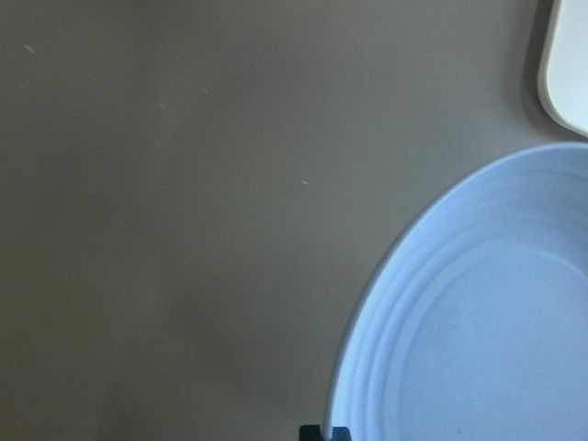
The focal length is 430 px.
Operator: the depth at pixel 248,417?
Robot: 25 cm
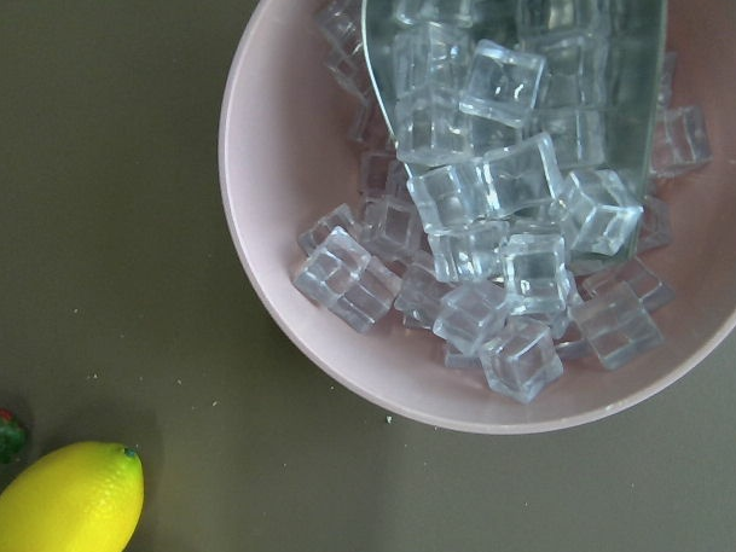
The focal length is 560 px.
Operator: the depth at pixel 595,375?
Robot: 22 cm
